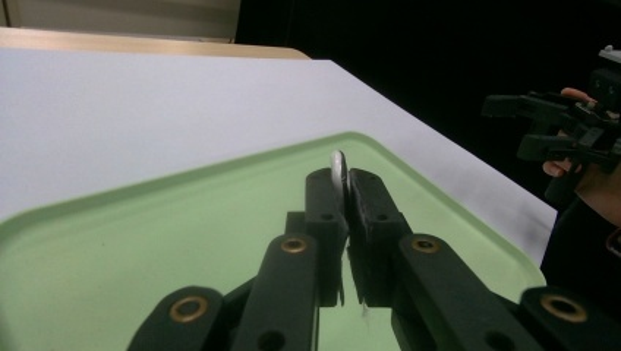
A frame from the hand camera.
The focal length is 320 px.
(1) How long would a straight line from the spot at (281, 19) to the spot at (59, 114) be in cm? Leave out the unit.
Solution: 129.9
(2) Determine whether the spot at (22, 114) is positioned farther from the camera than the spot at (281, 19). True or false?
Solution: False
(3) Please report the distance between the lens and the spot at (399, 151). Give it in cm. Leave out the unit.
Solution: 44.7
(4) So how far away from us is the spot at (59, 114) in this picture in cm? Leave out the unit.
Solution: 26.4
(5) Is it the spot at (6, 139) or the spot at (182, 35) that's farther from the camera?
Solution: spot at (182, 35)
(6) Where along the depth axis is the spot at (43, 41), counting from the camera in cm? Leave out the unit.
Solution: 37.6
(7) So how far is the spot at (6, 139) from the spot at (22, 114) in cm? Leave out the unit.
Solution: 3.4
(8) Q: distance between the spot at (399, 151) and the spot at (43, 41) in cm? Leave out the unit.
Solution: 46.6
